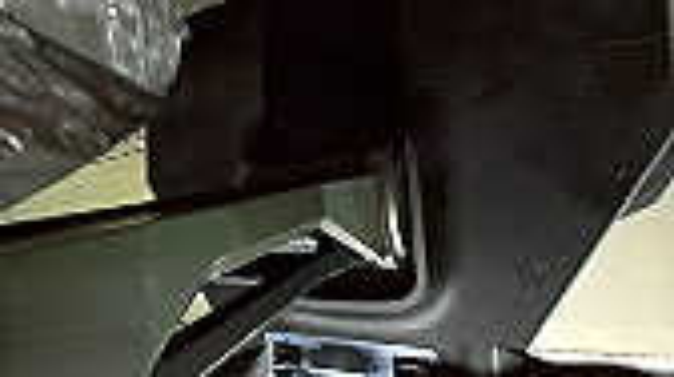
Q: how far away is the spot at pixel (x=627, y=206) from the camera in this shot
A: around 32.2 cm
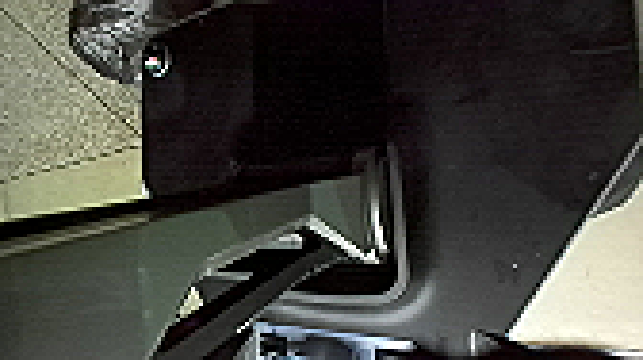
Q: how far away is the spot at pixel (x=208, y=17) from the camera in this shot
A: around 51.9 cm
